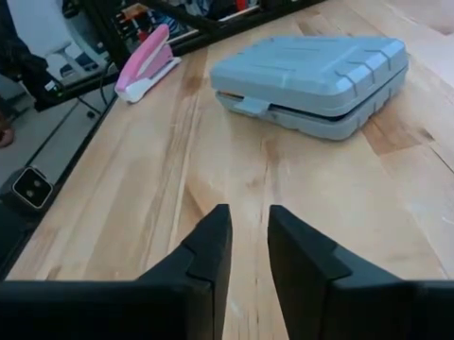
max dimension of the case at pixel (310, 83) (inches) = 8.0
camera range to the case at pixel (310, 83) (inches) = 10.7
